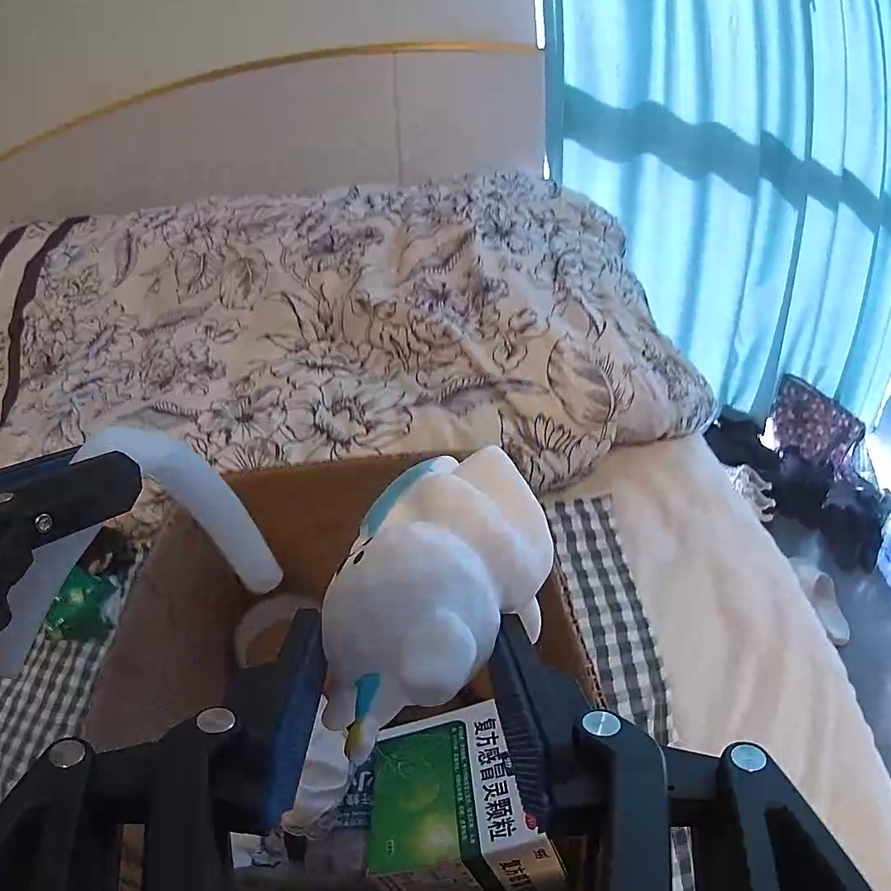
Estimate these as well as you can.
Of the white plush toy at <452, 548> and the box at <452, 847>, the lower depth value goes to the white plush toy.
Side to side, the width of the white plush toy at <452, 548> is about 6.0 cm.
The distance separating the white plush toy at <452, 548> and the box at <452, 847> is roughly 14.8 cm.
